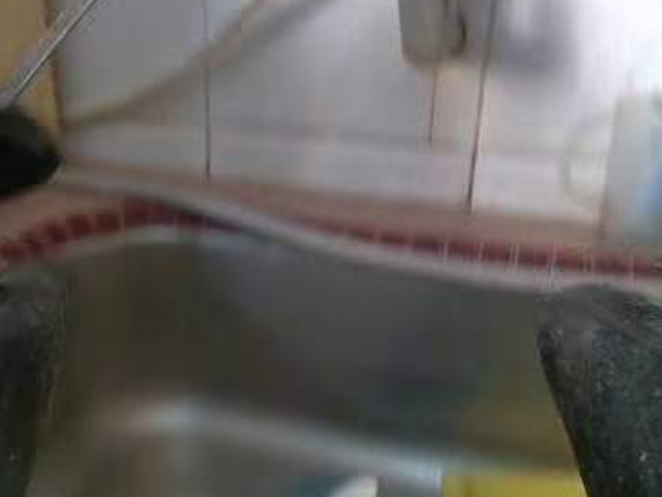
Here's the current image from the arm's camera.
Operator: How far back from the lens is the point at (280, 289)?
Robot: The point at (280, 289) sits about 44.3 cm away.
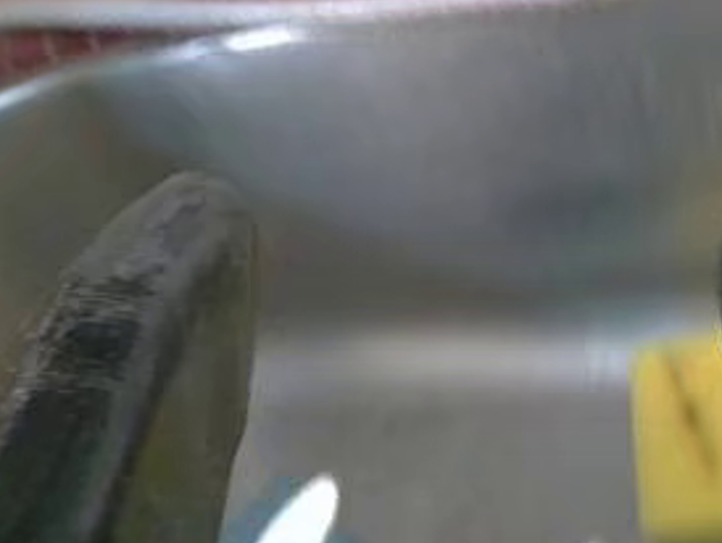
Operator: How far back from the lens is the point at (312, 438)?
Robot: The point at (312, 438) sits about 38.5 cm away.
